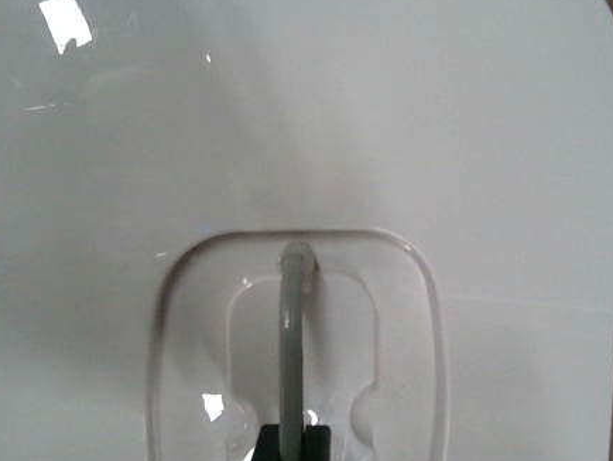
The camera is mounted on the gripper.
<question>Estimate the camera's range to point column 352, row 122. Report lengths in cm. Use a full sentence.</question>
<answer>From the lens, point column 352, row 122 is about 16.8 cm away.</answer>
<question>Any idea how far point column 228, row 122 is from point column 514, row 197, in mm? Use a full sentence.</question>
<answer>Going straight from point column 228, row 122 to point column 514, row 197 covers 93 mm.</answer>
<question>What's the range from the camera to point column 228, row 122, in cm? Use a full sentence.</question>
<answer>The z-distance from the camera to point column 228, row 122 is 16.4 cm.</answer>
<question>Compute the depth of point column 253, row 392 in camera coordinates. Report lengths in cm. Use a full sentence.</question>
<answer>Measured from the camera, point column 253, row 392 is 17.2 cm away.</answer>
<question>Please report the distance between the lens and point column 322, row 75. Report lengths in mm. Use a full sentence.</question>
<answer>Looking through the camera, point column 322, row 75 is about 165 mm away.</answer>
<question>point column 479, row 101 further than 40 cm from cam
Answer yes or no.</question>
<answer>No</answer>
